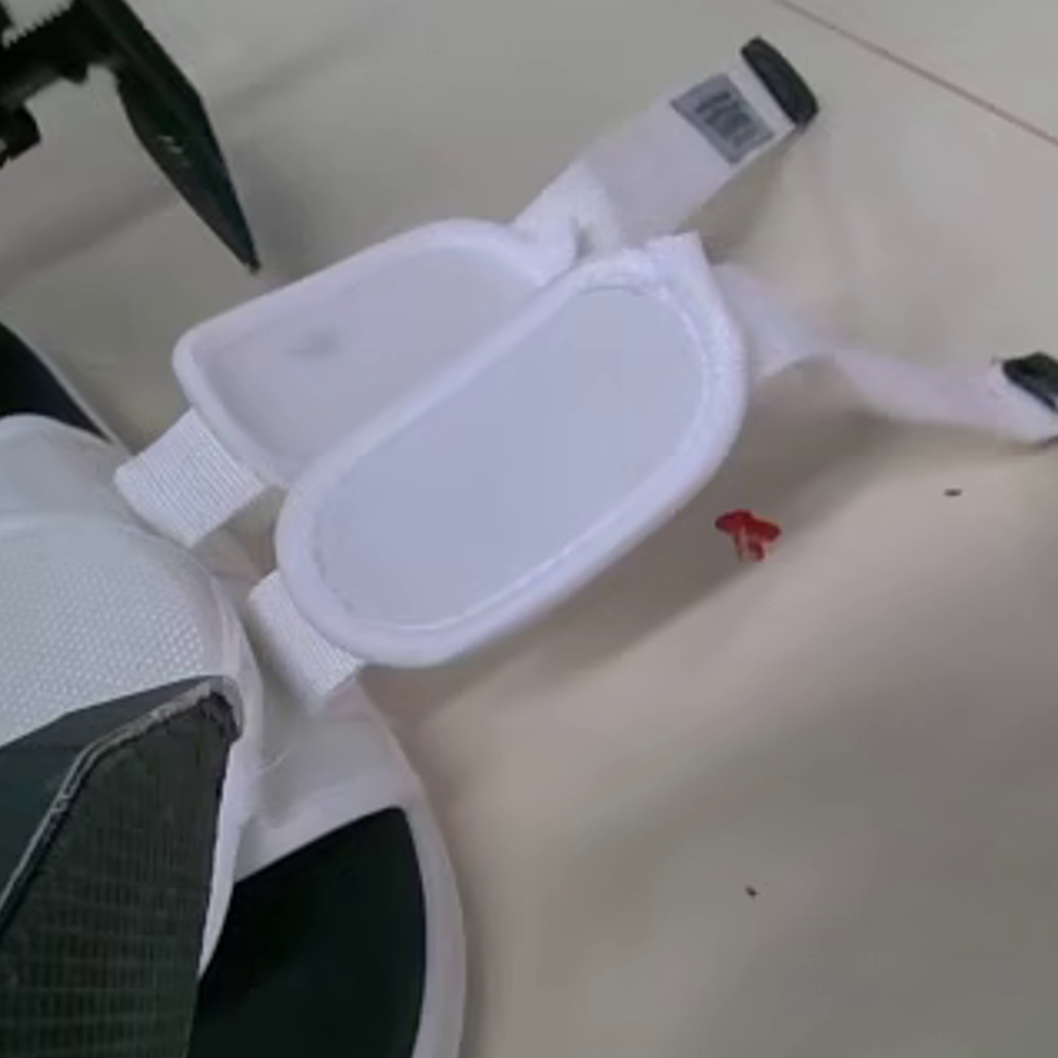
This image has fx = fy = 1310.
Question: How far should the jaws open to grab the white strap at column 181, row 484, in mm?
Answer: 18 mm

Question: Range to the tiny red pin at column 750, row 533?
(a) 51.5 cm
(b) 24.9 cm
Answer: (b)

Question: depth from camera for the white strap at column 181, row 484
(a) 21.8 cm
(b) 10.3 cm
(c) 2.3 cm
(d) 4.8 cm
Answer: (a)

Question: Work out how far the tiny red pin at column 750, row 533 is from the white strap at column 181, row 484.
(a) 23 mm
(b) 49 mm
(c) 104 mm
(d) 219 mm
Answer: (c)

